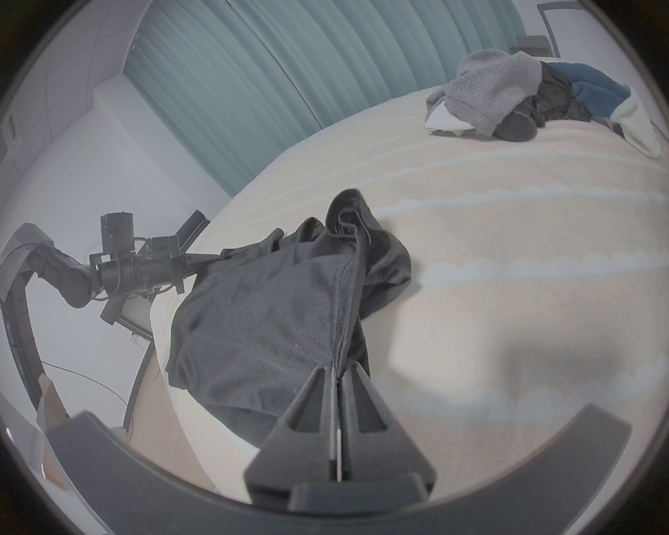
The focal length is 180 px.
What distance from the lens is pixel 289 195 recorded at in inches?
14.69

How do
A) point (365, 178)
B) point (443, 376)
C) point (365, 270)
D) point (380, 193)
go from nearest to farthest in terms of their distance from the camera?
point (443, 376), point (365, 270), point (380, 193), point (365, 178)

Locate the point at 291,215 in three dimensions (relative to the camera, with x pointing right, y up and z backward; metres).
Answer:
(-0.072, 0.087, -0.293)

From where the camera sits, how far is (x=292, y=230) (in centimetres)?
25.7

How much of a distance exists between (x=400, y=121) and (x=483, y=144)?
29.1 centimetres

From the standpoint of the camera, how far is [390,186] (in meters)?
0.199

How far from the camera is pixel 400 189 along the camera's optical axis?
186 mm

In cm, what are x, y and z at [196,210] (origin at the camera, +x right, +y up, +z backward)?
(-170.4, 70.8, -186.2)

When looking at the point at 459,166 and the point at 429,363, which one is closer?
the point at 429,363

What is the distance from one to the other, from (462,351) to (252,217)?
1.550ft

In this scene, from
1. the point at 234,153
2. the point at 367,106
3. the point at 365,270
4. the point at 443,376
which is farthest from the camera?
the point at 234,153

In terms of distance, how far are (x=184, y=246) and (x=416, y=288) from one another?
7.921ft

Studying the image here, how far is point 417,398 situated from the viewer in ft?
0.245

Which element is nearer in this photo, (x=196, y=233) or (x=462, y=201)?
(x=462, y=201)

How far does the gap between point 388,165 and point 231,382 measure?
12.30 inches

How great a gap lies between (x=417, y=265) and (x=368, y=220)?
49 millimetres

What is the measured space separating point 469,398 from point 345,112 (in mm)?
1608

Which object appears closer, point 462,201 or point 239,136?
point 462,201

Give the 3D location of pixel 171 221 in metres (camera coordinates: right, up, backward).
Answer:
(-2.028, 0.576, -1.763)

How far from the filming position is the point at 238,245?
0.352 m

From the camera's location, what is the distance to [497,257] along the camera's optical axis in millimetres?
93

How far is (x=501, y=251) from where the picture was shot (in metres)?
0.093

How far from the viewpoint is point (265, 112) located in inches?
47.78
